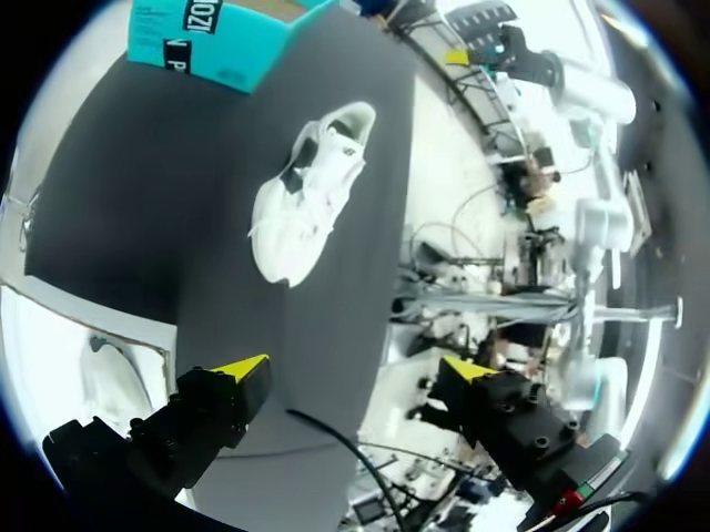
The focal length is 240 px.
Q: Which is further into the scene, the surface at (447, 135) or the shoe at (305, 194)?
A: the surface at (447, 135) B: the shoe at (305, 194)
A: A
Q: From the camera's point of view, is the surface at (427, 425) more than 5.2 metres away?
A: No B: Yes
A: A
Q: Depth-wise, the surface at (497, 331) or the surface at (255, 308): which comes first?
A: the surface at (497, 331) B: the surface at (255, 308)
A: B
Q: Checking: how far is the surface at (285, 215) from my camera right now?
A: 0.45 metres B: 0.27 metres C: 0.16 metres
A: B
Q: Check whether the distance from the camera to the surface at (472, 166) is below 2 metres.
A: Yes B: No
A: B
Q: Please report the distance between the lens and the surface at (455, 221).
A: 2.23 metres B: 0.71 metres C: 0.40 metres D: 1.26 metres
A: A
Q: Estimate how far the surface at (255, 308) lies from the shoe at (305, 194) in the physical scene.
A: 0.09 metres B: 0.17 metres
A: B
